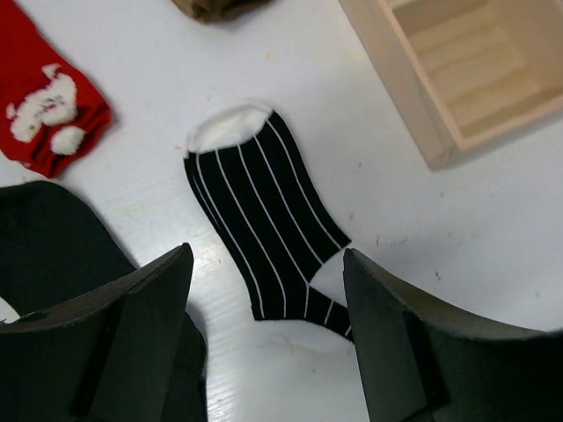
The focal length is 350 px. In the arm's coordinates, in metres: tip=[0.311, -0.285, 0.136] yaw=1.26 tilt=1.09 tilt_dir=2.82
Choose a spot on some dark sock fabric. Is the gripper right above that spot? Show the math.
Dark sock fabric: pixel (252, 188)
Spot straight below the gripper: (269, 267)
Error right in the image ~ -0.014 m
Error up in the image ~ 0.059 m
Image right, in the arm's axes = (cos(yaw), sin(yaw)) = (cos(1.26), sin(1.26)) = (0.306, 0.952)
Image up, in the arm's axes = (-sin(yaw), cos(yaw)) = (-0.952, 0.306)
Move = error right * image right + error up * image up = -0.014 * (0.306, 0.952) + 0.059 * (-0.952, 0.306) = (-0.060, 0.005) m
New position = tip + move = (0.311, -0.285) + (-0.060, 0.005) = (0.251, -0.280) m
Length of the move = sqrt((-0.060)**2 + 0.005**2) = 0.060 m
Lined up (within 0.02 m)? 0.060 >= 0.02, so no
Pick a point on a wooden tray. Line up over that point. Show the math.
Wooden tray: pixel (470, 69)
Spot straight below the gripper: (269, 267)
Error right in the image ~ 0.161 m
Error up in the image ~ 0.161 m
Image right, in the arm's axes = (cos(yaw), sin(yaw)) = (cos(1.26), sin(1.26)) = (0.306, 0.952)
Image up, in the arm's axes = (-sin(yaw), cos(yaw)) = (-0.952, 0.306)
Move = error right * image right + error up * image up = 0.161 * (0.306, 0.952) + 0.161 * (-0.952, 0.306) = (-0.104, 0.203) m
New position = tip + move = (0.311, -0.285) + (-0.104, 0.203) = (0.207, -0.082) m
Length of the move = sqrt((-0.104)**2 + 0.203**2) = 0.228 m
Lined up before the move (within 0.02 m)? 0.228 >= 0.02, so no
